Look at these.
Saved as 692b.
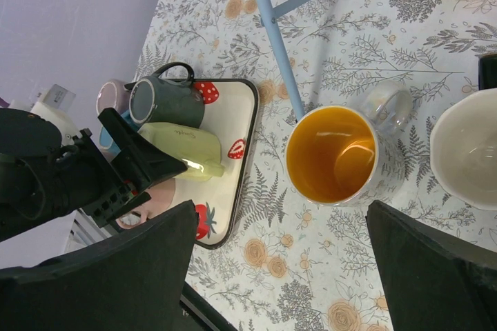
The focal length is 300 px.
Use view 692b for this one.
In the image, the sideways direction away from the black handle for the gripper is left.
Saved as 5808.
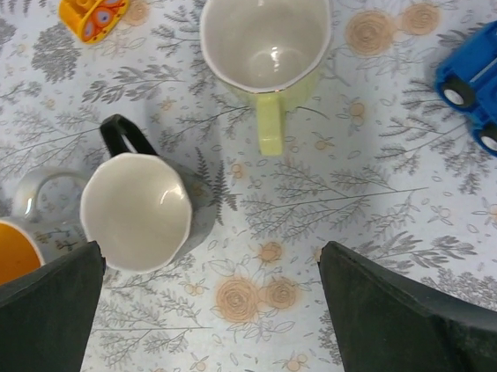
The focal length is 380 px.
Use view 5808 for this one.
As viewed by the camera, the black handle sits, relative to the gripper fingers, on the left.
